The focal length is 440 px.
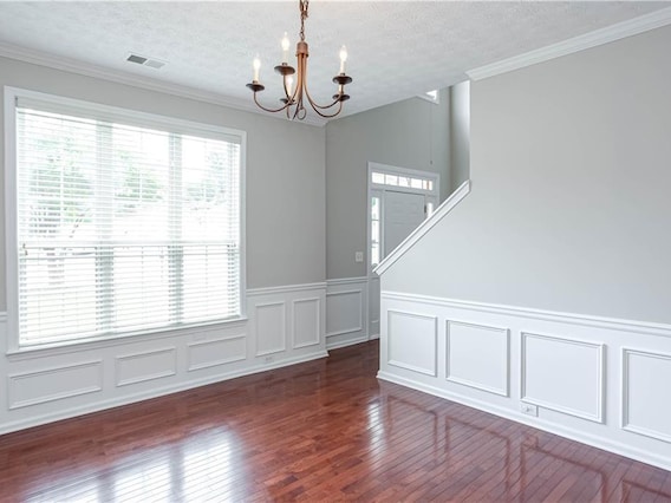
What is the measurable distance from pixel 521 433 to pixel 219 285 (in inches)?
119

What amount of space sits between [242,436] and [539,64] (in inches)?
140

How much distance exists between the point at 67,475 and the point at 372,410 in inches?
85.8

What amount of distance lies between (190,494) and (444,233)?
9.11ft

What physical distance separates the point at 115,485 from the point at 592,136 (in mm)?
3809

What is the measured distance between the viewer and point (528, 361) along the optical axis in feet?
11.2

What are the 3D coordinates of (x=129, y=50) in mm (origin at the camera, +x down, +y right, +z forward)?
(-1499, -1534, 3310)

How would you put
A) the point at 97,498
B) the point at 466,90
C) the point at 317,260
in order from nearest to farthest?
the point at 97,498, the point at 317,260, the point at 466,90

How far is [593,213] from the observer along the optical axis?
309cm

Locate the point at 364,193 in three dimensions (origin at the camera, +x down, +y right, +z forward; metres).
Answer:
(-0.81, 0.40, 6.12)

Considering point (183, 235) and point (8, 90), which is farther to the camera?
point (183, 235)

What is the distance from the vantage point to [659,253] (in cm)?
280

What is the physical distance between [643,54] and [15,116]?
441 cm

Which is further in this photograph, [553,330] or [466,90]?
[466,90]

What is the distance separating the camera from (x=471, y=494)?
250 centimetres

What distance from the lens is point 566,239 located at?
3226mm

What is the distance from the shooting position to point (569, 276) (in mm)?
3210

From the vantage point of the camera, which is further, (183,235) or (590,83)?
(183,235)

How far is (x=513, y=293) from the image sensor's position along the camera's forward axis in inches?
139

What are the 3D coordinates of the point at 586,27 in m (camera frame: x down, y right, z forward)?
(-1.50, 1.68, 2.94)

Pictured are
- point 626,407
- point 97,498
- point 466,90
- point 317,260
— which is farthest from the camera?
point 466,90

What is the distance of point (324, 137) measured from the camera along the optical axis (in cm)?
536

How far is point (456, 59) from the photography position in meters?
3.47
